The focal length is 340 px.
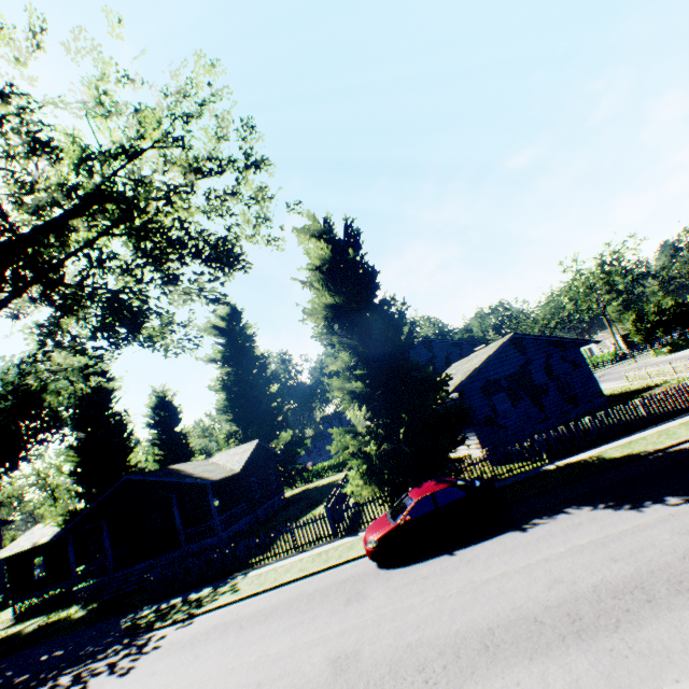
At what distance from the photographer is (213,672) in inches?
336

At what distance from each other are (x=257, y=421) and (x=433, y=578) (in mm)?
34415

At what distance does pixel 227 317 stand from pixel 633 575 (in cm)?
4330

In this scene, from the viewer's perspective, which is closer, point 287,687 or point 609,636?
point 609,636

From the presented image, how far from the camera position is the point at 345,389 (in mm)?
16797

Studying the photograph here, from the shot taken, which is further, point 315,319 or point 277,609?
point 315,319

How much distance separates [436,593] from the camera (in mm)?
8430

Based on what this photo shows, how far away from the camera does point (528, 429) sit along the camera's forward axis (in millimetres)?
20375

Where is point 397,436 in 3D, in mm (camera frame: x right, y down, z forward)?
(2386, 4121, 15422)

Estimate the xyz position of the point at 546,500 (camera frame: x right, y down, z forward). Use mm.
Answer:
(6903, 5320, 11781)

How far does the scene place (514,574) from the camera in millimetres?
8062

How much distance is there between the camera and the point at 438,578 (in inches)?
359

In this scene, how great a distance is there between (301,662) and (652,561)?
24.9 ft

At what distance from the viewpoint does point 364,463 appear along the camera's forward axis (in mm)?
15688

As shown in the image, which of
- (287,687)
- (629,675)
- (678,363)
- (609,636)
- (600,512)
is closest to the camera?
(629,675)

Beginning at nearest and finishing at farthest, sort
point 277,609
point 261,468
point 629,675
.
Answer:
point 629,675, point 277,609, point 261,468

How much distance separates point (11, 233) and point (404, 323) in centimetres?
1560

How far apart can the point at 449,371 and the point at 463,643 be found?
817 inches

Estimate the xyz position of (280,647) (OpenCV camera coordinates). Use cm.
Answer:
(-159, 753, 855)

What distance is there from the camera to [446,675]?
19.1ft

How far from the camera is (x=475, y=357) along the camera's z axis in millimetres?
23344

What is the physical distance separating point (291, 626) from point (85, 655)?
9.63 m

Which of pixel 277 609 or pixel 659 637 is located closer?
pixel 659 637
